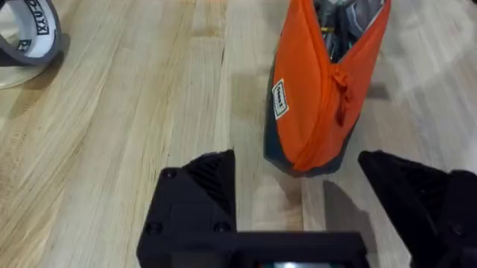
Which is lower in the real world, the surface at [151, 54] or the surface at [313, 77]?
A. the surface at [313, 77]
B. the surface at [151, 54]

B.

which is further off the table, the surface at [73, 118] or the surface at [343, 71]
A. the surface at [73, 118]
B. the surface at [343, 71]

B.

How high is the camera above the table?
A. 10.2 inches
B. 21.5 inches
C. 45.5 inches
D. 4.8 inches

A.

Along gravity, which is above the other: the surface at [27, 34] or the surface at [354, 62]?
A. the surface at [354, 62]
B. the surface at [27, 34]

A.

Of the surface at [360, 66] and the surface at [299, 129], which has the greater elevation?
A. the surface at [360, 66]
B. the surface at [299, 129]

A.

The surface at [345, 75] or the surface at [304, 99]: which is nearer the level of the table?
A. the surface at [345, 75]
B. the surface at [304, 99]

B.

